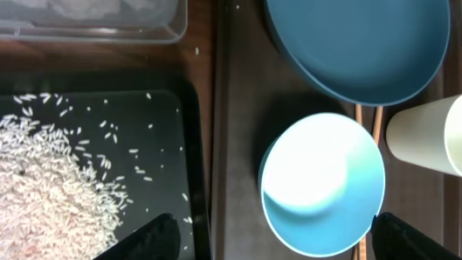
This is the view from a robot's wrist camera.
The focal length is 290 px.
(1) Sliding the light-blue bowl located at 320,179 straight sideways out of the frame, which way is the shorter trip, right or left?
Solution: Right.
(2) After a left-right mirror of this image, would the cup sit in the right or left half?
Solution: Left.
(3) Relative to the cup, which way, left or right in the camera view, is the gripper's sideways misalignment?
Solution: Left.
